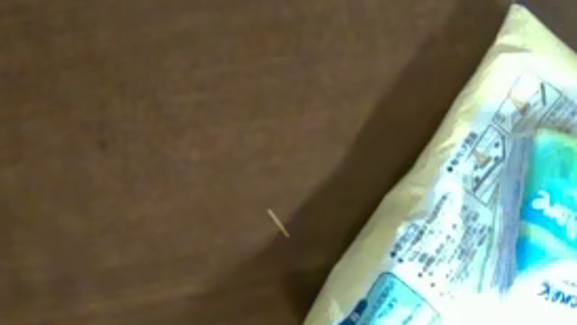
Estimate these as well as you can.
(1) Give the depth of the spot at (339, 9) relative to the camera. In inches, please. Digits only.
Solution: 13.5
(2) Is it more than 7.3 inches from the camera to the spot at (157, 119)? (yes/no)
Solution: Yes.
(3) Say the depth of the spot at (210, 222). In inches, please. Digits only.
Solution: 12.9
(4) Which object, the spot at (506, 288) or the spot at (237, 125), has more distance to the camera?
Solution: spot at (237, 125)
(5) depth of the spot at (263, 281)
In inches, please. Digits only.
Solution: 12.8
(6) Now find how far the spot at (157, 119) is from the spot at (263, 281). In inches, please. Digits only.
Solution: 3.7
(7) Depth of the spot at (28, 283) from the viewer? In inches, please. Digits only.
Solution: 12.6
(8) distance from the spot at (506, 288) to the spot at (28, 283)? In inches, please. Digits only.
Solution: 8.5
